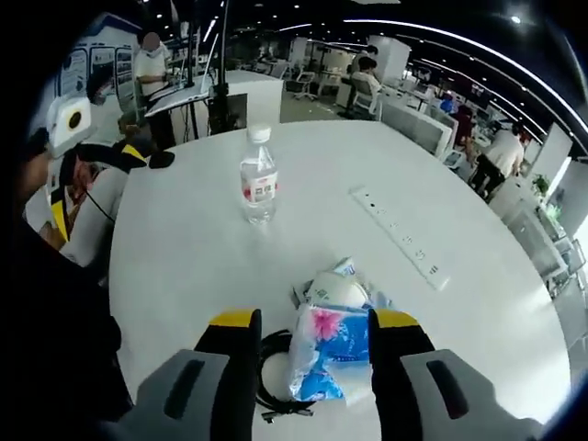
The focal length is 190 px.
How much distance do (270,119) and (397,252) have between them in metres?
2.154

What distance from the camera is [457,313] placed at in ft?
0.909

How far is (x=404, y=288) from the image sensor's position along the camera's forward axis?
0.309 metres

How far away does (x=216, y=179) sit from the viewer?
1.407 ft

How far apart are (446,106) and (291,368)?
11.424 ft

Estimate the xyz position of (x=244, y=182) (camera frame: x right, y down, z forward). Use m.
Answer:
(-0.102, -0.065, 0.286)

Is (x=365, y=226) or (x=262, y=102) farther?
(x=262, y=102)

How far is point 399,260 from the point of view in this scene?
1.142 ft

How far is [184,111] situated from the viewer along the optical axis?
1388 mm

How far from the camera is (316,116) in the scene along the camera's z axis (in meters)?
2.979

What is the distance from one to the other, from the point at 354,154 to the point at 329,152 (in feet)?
0.280

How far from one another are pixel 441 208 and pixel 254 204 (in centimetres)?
52.0

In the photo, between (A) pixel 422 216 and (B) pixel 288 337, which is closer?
(B) pixel 288 337

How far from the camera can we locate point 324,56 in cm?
353.1

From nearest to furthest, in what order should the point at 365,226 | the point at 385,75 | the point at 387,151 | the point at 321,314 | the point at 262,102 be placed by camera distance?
the point at 321,314, the point at 365,226, the point at 387,151, the point at 262,102, the point at 385,75

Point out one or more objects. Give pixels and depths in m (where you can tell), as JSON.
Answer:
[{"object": "bottle", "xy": [259, 179], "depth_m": 0.276}, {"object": "white tabletop", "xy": [496, 335]}, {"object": "blue packet", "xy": [326, 354], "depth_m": 0.144}]

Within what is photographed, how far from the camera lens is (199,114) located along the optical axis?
57.82 inches

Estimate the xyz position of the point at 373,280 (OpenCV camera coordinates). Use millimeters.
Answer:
(108, 97, 314)
